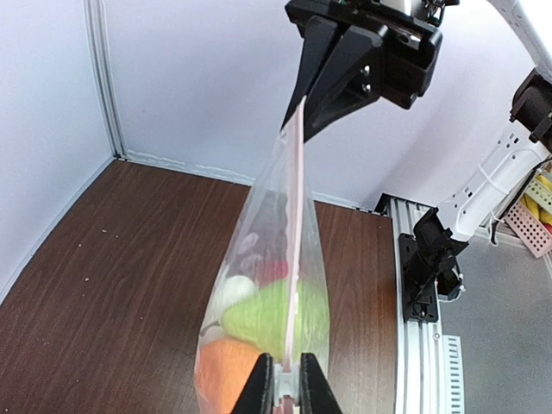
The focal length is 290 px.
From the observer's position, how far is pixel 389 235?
0.58 metres

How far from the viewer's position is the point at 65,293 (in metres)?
0.40

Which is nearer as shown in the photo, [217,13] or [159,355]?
[159,355]

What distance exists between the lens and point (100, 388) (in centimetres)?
30.8

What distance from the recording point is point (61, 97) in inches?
18.09

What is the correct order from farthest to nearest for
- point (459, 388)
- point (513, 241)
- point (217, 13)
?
point (513, 241) → point (217, 13) → point (459, 388)

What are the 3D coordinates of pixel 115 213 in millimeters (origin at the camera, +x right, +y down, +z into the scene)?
(-352, -5, 539)

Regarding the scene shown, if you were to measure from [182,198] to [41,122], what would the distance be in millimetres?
355

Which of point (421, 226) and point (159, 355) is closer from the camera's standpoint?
point (159, 355)

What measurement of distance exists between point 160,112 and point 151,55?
140 mm

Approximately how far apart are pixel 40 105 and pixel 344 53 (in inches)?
23.44

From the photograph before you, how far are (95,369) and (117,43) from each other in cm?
64.6

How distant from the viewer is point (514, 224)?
631 millimetres

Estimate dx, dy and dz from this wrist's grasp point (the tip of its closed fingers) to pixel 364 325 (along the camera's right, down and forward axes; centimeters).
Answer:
(13.1, 12.5, 34.4)

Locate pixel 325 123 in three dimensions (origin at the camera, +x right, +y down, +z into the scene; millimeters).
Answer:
(27, -59, 179)

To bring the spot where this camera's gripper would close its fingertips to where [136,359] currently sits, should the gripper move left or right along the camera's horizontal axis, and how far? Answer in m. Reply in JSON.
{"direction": "left", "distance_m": 0.216}

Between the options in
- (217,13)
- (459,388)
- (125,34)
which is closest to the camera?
(459,388)

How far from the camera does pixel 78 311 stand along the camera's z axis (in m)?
0.38

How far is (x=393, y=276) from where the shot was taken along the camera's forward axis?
1.675 feet

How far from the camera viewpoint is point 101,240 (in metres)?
0.49

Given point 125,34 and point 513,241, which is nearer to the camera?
point 125,34

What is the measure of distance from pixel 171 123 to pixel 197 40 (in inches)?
8.41

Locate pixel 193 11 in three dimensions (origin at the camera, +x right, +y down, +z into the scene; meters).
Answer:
(-0.172, -0.392, 0.445)

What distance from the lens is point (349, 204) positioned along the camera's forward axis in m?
0.70

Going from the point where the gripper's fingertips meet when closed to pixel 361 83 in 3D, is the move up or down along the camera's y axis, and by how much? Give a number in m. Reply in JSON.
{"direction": "up", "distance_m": 0.138}

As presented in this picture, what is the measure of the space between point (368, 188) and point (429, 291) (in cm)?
28.5

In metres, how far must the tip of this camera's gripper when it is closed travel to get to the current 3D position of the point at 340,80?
0.14
